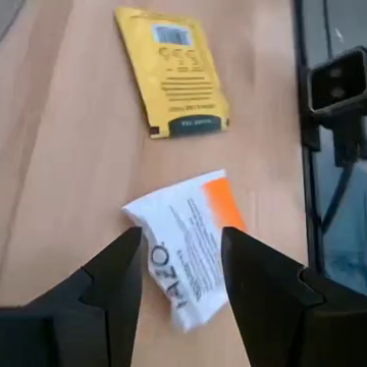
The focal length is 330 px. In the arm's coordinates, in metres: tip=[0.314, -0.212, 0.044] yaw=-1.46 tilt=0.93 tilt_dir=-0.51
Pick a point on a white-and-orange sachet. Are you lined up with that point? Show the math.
White-and-orange sachet: at (188, 248)
Spot straight below the gripper: (116, 259)
Gap right in the picture ~ 0.037 m
Gap up in the picture ~ 0.008 m
Picture right, in the arm's axes = (cos(yaw), sin(yaw)) = (cos(-1.46), sin(-1.46)) = (0.111, -0.994)
Picture up, in the arm's axes = (-sin(yaw), cos(yaw)) = (0.994, 0.111)
Move = gap right * picture right + gap up * picture up = 0.037 * (0.111, -0.994) + 0.008 * (0.994, 0.111) = (0.012, -0.036) m
Target = tip + move = (0.314, -0.212) + (0.012, -0.036) = (0.326, -0.248) m
Length of the move = sqrt(0.012**2 + (-0.036)**2) = 0.038 m
Lined up (within 0.02 m)? 0.038 >= 0.02, so no
